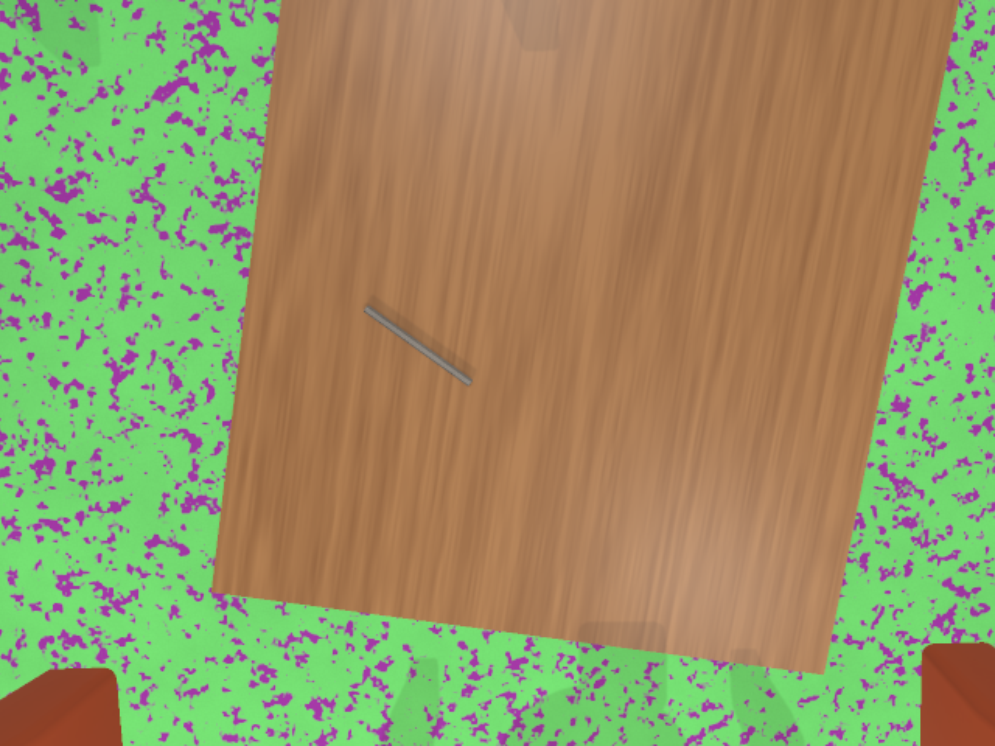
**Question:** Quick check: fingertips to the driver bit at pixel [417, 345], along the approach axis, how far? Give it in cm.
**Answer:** 21.3 cm

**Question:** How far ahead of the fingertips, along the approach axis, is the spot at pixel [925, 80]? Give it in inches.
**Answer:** 8.7 in

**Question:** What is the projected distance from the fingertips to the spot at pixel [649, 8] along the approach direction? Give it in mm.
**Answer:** 218 mm

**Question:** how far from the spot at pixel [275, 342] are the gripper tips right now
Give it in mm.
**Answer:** 242 mm

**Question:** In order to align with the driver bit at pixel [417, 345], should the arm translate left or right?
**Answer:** left

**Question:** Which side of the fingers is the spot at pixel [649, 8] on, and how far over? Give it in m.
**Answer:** 0.032 m right

